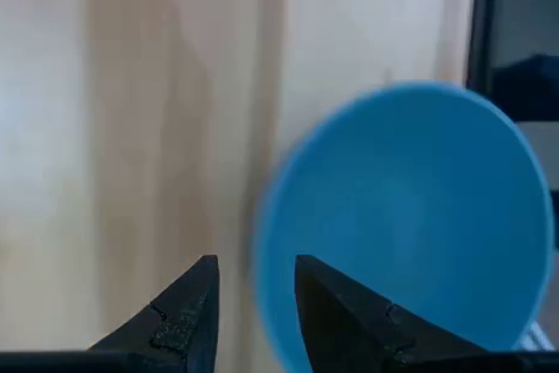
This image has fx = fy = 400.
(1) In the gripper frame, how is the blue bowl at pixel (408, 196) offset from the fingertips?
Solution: 10.3 centimeters right, 2.1 centimeters down and 13.0 centimeters forward
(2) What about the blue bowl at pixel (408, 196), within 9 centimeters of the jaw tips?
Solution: no
